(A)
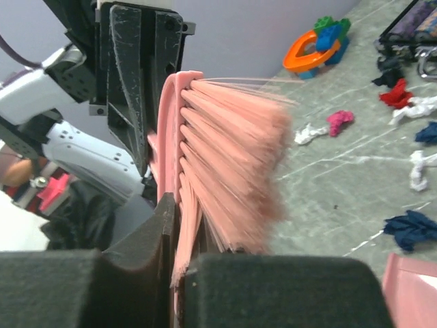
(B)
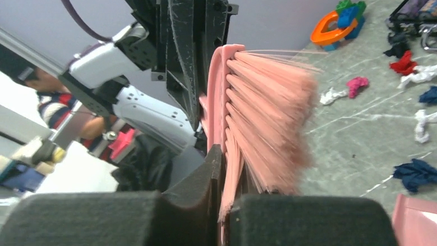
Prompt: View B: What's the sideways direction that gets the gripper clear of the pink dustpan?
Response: Left

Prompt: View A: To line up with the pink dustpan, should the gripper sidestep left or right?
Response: Right

